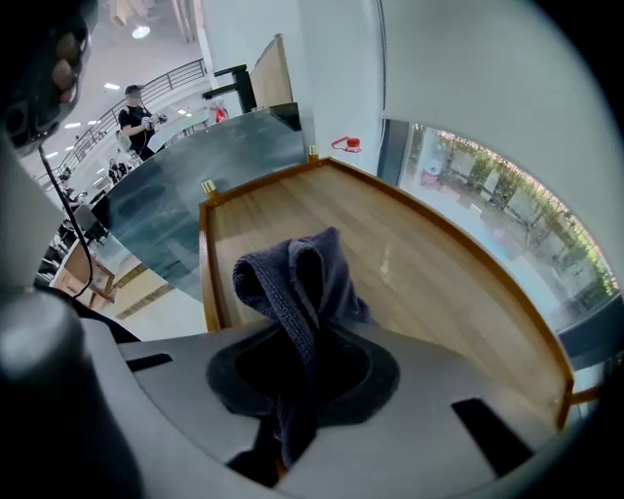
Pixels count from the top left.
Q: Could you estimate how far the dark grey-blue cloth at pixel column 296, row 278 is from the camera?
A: About 9.1 cm.
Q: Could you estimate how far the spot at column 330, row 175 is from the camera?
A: About 27.6 cm.
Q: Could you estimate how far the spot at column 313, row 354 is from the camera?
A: About 8.1 cm.
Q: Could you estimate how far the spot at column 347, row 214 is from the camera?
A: About 20.1 cm.
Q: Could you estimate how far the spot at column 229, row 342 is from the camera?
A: About 6.2 cm.
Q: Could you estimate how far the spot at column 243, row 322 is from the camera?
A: About 11.8 cm.
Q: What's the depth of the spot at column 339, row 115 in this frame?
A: About 28.7 cm.
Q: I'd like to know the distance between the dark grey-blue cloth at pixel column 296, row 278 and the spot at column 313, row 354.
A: About 5.1 cm.
